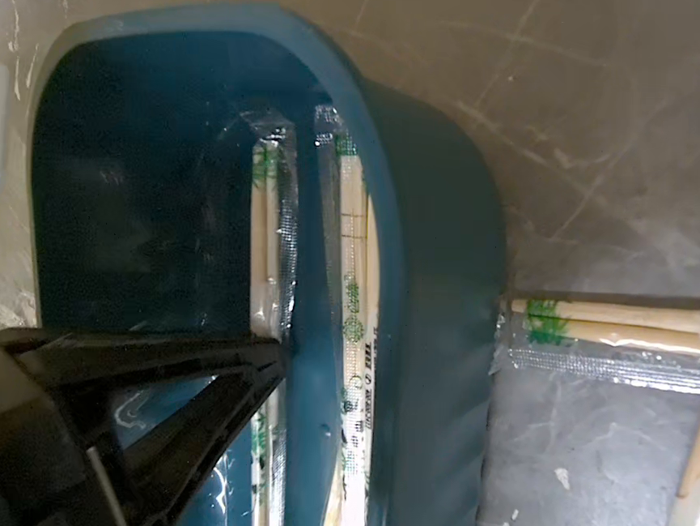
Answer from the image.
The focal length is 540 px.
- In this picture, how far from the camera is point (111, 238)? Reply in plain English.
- Point (111, 238) has a depth from the camera of 20.1 cm.
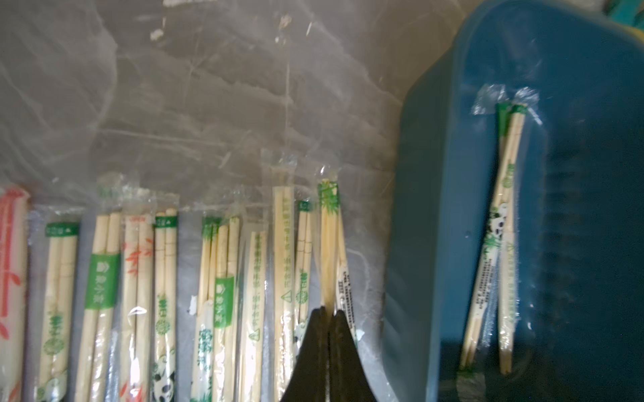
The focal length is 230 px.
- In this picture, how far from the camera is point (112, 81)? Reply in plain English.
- Point (112, 81) has a depth from the camera of 12.2 cm.
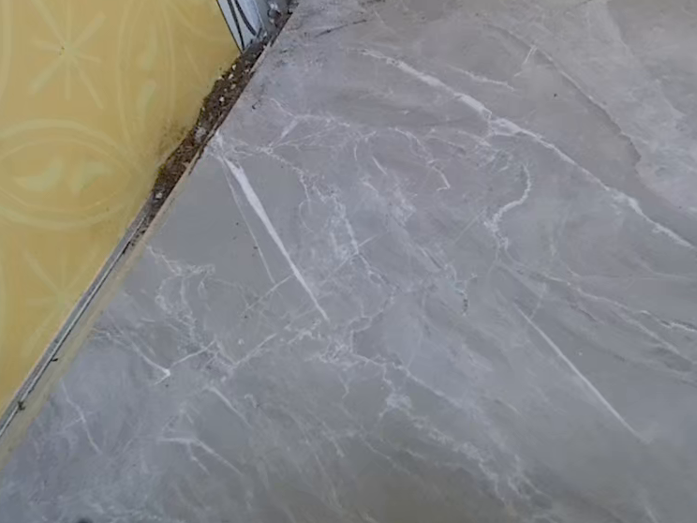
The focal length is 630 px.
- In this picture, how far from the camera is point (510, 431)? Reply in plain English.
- Point (510, 431) has a depth from the camera of 21.5 cm.
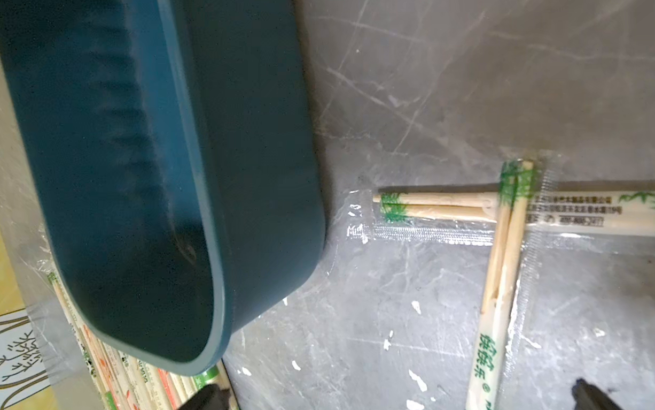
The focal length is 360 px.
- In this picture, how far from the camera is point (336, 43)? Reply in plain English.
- Point (336, 43) has a depth from the camera of 15.3 cm.
